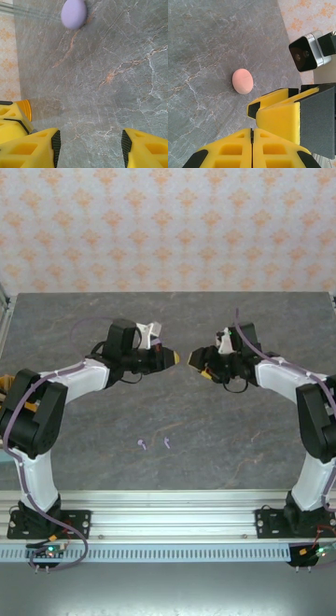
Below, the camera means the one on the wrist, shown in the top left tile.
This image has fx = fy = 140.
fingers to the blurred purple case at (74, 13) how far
The gap is 19.0 cm.
